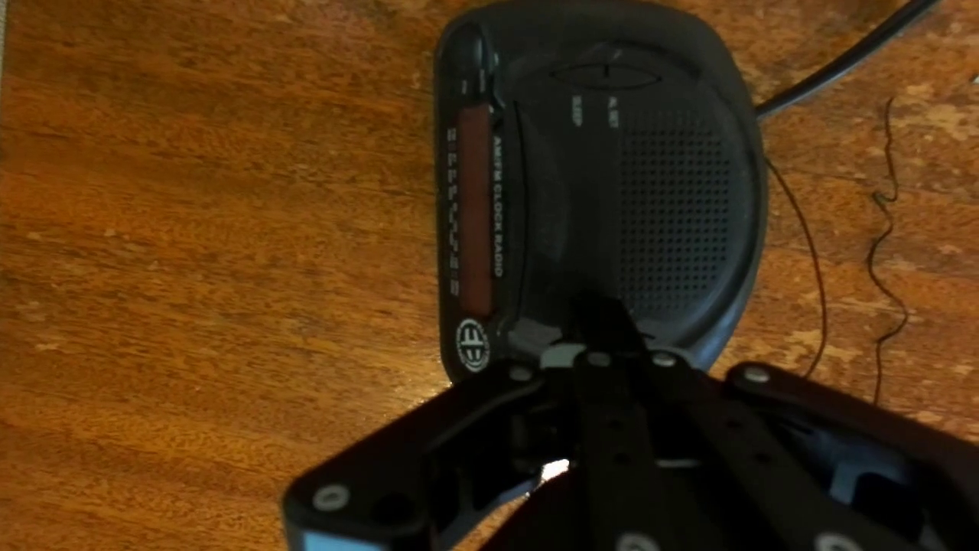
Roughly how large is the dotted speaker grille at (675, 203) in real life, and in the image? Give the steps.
Actual span ≈ 6.2 cm
Opposite edges: (673, 313), (677, 111)
Apparent span = √((677 − 673)² + (313 − 111)²) = 202 px
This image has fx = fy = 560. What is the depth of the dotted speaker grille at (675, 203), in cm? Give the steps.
Distance from the camera = focal length × actual span / apparent span = 560 × 6.2 / 202 = 17.2 cm
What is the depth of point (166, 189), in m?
0.218
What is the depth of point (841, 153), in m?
0.214
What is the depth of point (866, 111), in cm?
21.2
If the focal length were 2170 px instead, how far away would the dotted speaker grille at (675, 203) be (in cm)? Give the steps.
Distance from the camera = focal length × actual span / apparent span = 2170 × 6.2 / 202 = 66.6 cm
